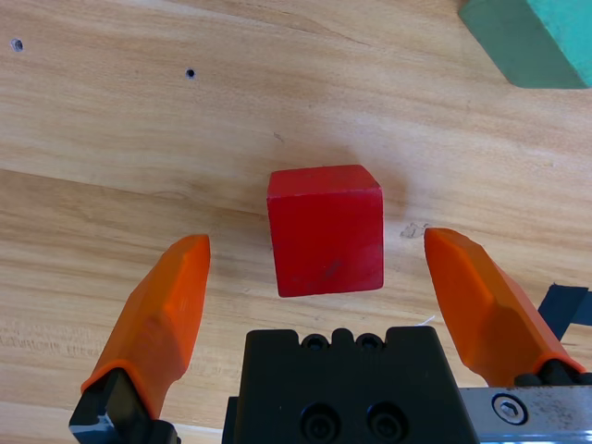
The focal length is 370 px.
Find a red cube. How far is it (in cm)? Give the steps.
Pixel: (326, 208)
Edges: (271, 234), (382, 225)
Apparent span = √((382 - 271)² + (234 - 225)²) = 111 px
Actual span ≈ 3.8 cm
Depth = focal length × actual span / apparent span = 370 × 3.8 / 111 = 12.7 cm
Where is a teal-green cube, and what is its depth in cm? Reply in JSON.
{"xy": [537, 41], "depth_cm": 11.3}
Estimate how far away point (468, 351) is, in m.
0.108
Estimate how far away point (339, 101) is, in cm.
15.1
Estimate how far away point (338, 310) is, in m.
0.188
